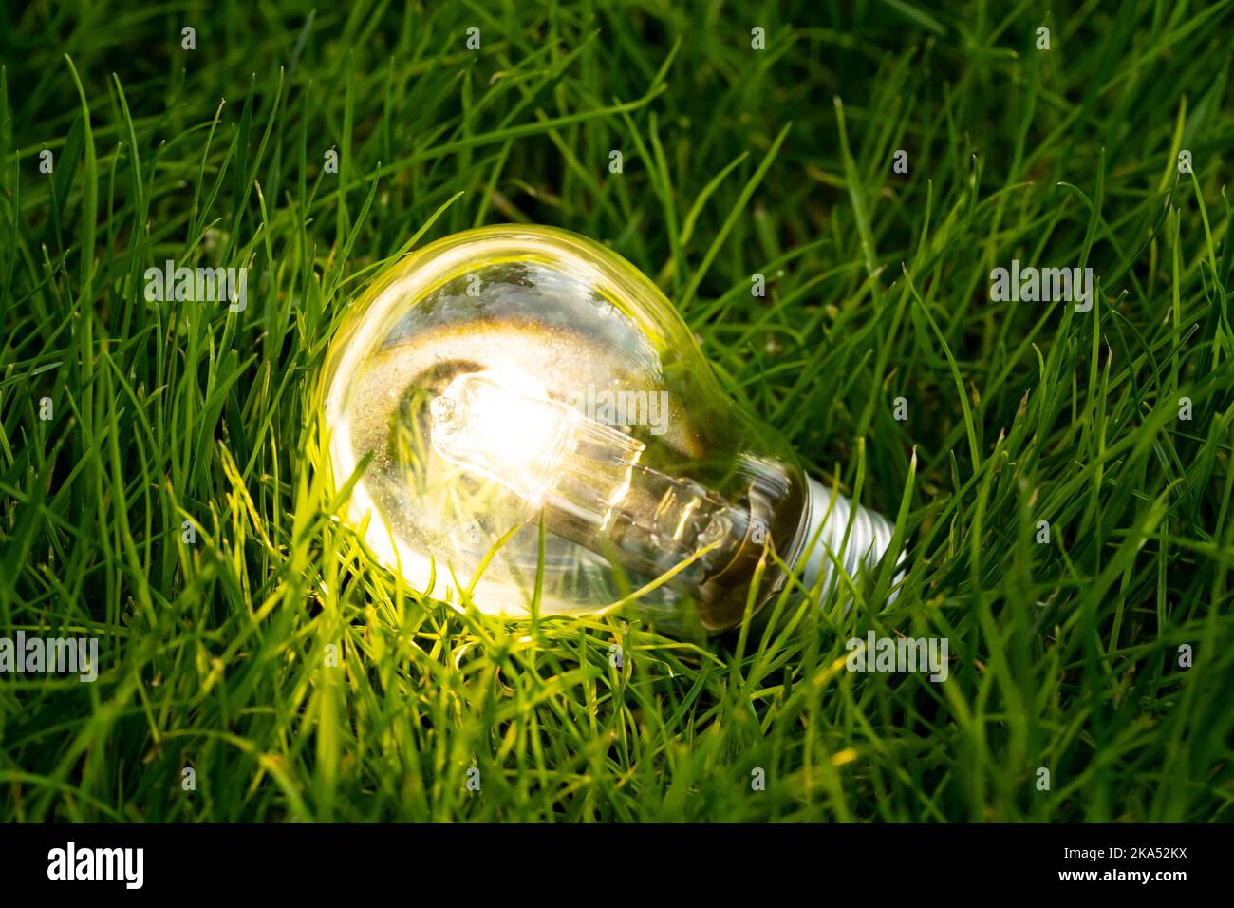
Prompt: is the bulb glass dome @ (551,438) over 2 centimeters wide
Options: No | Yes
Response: Yes

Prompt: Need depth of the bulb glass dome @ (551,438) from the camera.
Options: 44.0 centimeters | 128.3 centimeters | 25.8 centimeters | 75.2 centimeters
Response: 25.8 centimeters

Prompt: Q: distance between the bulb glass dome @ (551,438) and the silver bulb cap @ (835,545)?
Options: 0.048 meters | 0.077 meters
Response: 0.048 meters

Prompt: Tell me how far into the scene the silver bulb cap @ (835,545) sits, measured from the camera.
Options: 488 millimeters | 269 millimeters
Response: 269 millimeters

